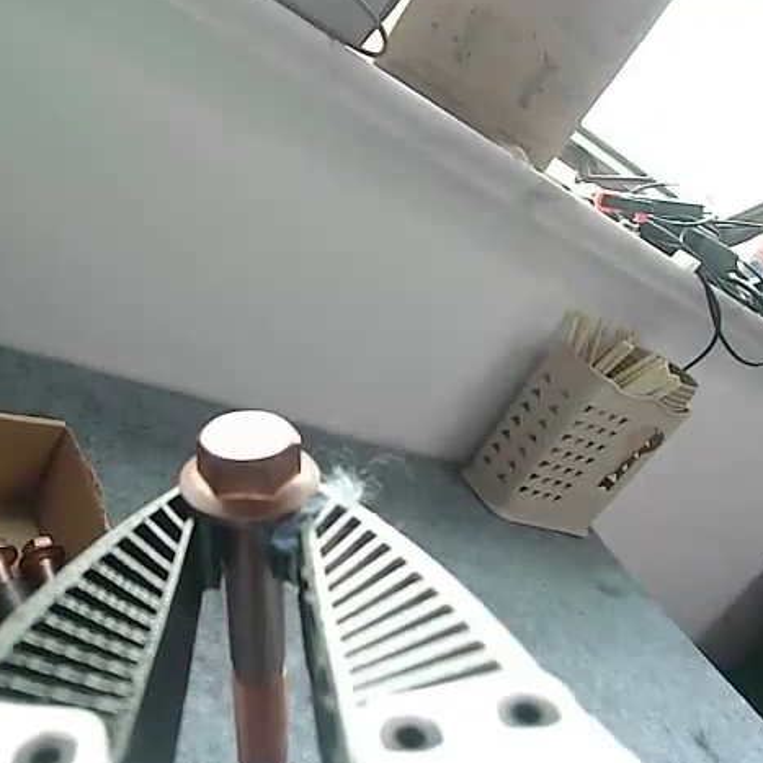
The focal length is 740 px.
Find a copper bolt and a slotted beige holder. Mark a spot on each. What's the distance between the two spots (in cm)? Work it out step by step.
Copper bolt: pixel (250, 618), depth ≈ 12.5 cm
Slotted beige holder: pixel (577, 433), depth ≈ 62.0 cm
Offset across the image ≈ 25.8 cm
Depth offset = 62.0 - 12.5 = 49.5 cm
Total distance = √(offset across the image² + depth offset²) = √(25.8² + 49.5²) = 55.8 cm
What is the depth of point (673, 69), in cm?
100.2
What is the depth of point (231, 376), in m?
0.56
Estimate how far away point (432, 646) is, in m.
0.09
